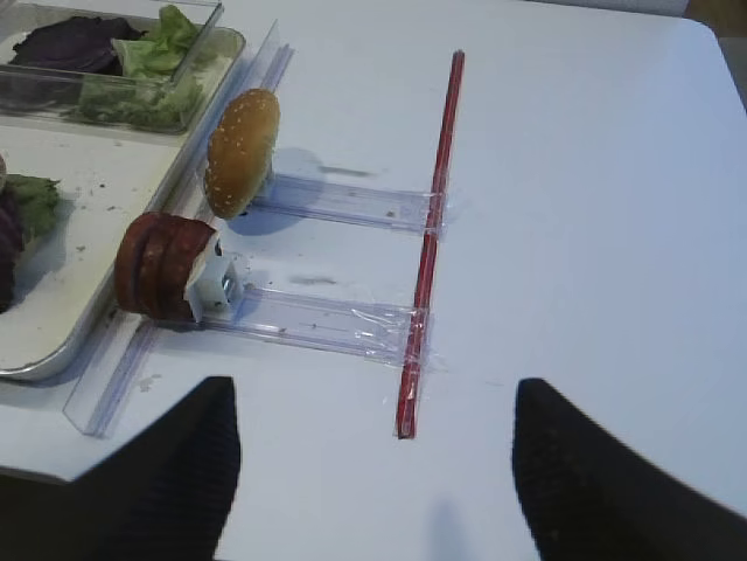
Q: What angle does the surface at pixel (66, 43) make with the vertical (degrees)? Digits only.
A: 85
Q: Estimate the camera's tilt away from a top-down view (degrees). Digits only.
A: 37
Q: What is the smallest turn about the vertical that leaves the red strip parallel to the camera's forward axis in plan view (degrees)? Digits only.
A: 8
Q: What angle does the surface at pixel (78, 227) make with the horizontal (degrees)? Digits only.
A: 1
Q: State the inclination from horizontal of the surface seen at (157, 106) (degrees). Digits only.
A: 85
